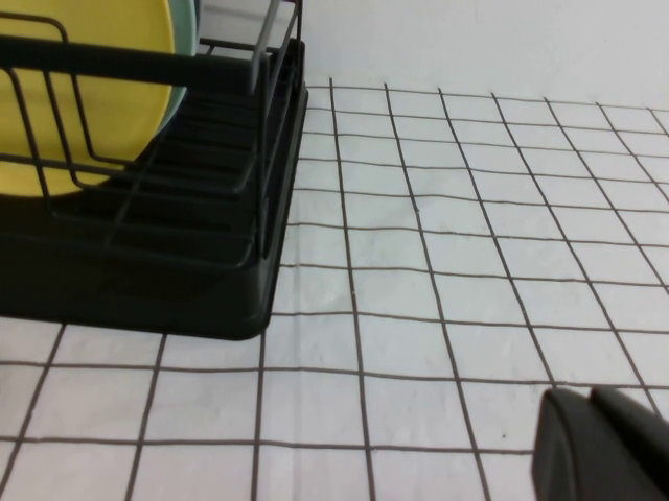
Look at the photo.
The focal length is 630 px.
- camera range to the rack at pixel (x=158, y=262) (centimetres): 31.8
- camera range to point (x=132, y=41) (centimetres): 35.5
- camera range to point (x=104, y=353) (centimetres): 32.8
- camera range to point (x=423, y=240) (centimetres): 42.8
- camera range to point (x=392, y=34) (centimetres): 57.5
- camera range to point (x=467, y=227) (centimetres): 44.5
